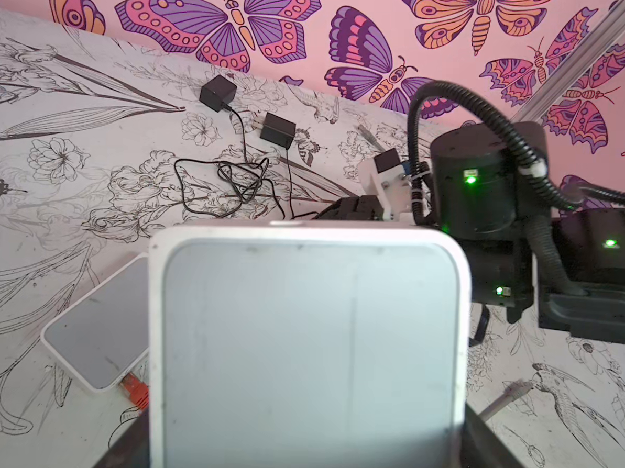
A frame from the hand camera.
[request] Suppose the orange plug at (134, 390) stays put and the white switch at (307, 373) is blown toward it. Would the white switch at (307, 373) drift to the right in the photo?
[reply] no
[request] On a round trip from its current spot to the orange plug at (134, 390) and back, does the gripper's outbound leg head left in the camera view?
[reply] yes
[request] With +z pointing forward from the camera, does the orange plug at (134, 390) have the greater z coordinate compared with the white switch at (307, 373)?
[reply] yes
